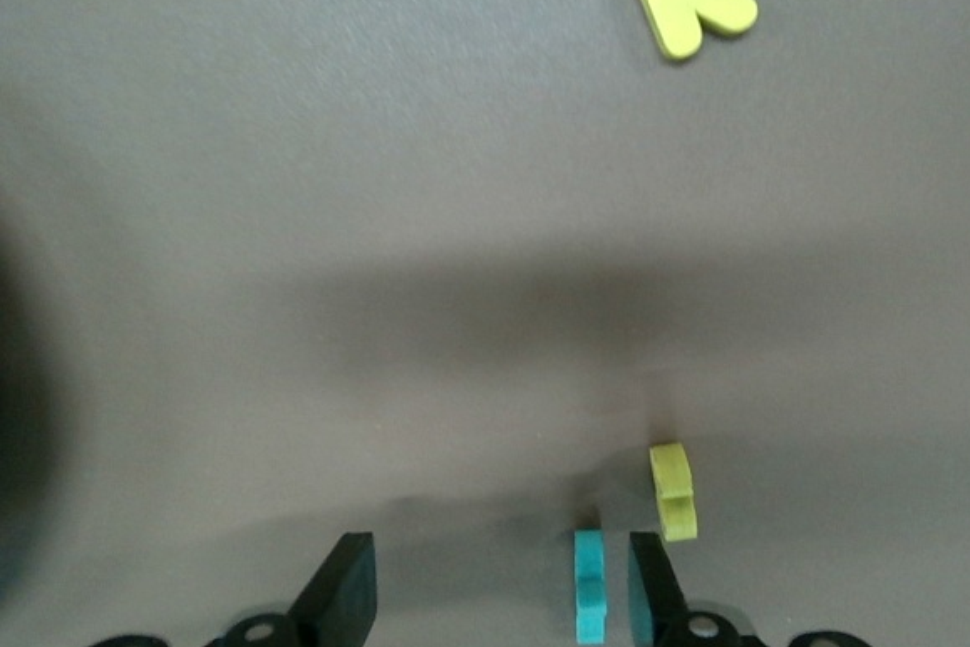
Prompt: Suppose the planner mirrors the frame horizontally. Which side, left or right, holds the small yellow letter at pixel column 670, row 491?
Response: left

Prompt: Which side of the frame should the arm head for if it wants to avoid the small yellow letter at pixel column 670, row 491: left or right?
Response: left

